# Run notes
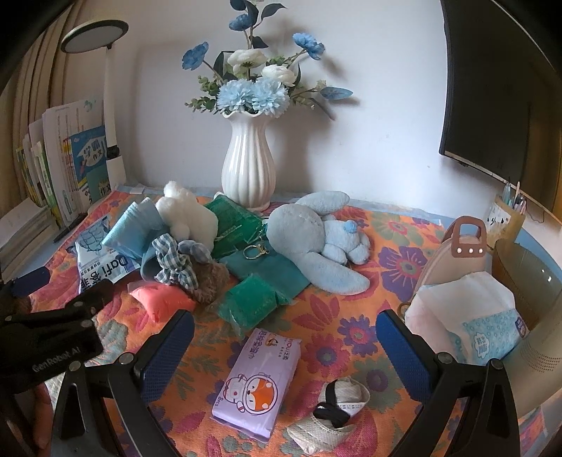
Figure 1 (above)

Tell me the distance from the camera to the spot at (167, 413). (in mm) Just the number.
140
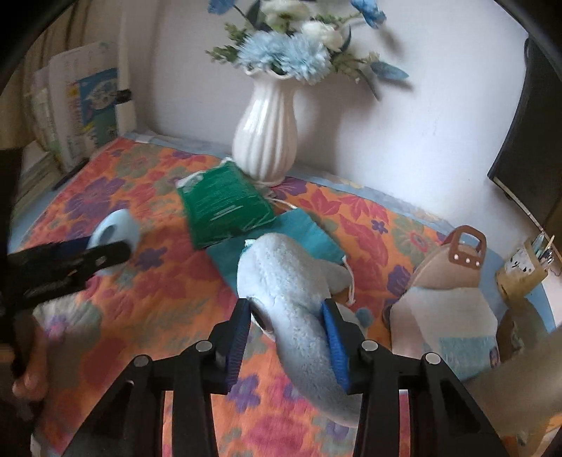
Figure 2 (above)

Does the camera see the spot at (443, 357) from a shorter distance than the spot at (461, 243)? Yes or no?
yes
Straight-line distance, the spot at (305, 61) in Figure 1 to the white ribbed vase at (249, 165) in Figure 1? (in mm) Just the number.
282
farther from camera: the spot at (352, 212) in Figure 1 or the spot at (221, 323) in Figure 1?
spot at (352, 212) in Figure 1
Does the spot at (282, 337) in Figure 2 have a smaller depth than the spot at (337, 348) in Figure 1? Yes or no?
yes
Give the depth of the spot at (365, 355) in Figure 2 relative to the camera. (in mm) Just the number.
70
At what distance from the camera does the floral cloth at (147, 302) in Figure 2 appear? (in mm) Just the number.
171
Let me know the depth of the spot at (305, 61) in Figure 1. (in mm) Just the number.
345
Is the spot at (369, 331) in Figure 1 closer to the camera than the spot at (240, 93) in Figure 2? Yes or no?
yes
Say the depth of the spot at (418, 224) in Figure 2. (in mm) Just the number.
332
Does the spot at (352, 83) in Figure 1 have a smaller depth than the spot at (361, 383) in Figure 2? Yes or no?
no
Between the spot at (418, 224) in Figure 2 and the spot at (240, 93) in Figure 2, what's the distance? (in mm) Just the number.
407
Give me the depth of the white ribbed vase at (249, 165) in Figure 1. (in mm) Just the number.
404
